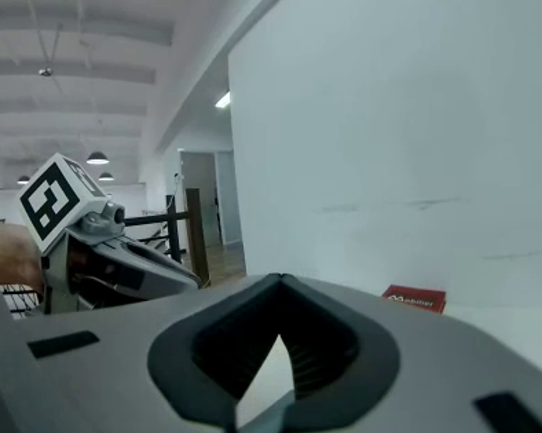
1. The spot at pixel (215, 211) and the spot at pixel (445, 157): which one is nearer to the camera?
spot at pixel (445, 157)
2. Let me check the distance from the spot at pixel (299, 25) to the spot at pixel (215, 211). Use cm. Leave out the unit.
451.5
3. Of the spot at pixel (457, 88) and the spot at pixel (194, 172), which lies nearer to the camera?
spot at pixel (457, 88)
